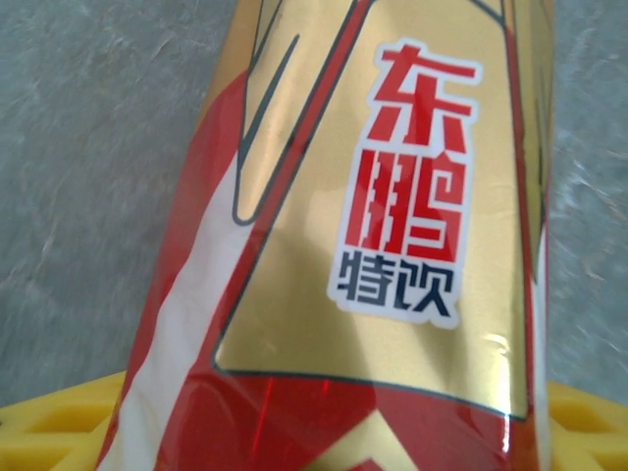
Q1. Distance to point column 564, row 280 exceeds distance to point column 369, row 39 by how much?
A1. approx. 8.9 centimetres

Q2. Distance to point column 85, row 15 exceeds distance to point column 108, row 391 by how much?
A2. approx. 5.1 centimetres

Q3. how far is point column 369, row 39 from point column 108, row 391 in real life
A3. approx. 7.9 centimetres

Q4. Say the depth of point column 484, row 56.
A4. approx. 6.4 centimetres

Q5. Not the pixel distance, the real one: how far is point column 484, row 56 from point column 85, row 15?
A5. approx. 12.6 centimetres

Q6. In three-dimensional space, how far apart are point column 564, row 280 and point column 443, row 46?
A6. approx. 12.9 centimetres

